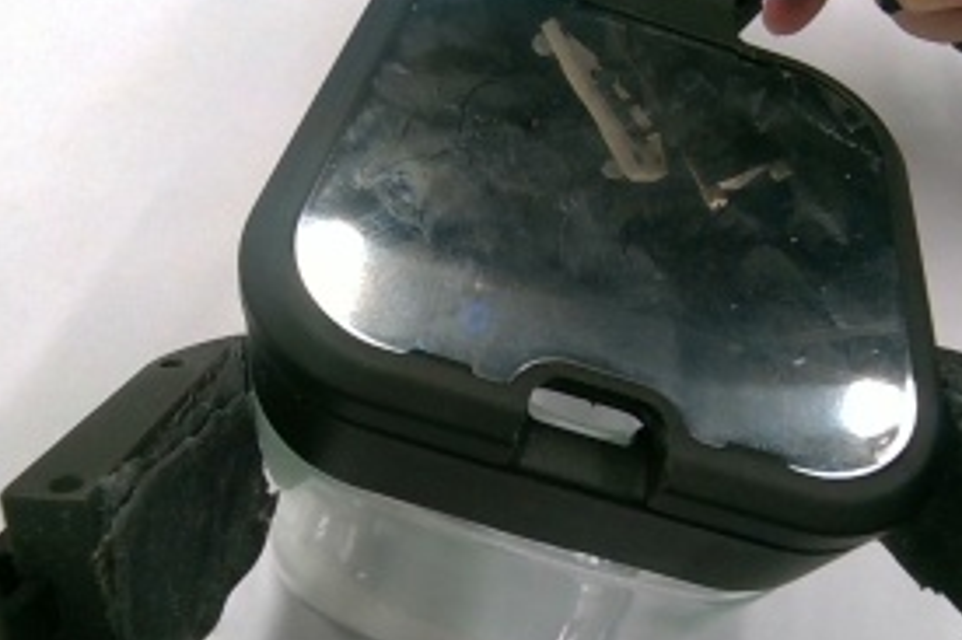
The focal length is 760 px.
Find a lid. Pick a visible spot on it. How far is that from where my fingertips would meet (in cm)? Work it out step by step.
Where the fingertips would meet: at (554, 381), depth ≈ 11.2 cm
Lid: at (582, 243), depth ≈ 8.1 cm
Ahead = object depth − fingertip depth = 8.1 − 11.2 = -3.1 cm
Right of the fingertips ≈ 0.0 cm
Down from the fingertips ≈ -1.5 cm
Straight-line distance = √(ahead² + right² + down²) = √((-3.1)² + 0.0² + (-1.5)²) = 3.4 cm
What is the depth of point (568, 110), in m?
0.092
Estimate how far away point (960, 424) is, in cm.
8.2
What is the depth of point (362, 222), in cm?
7.7
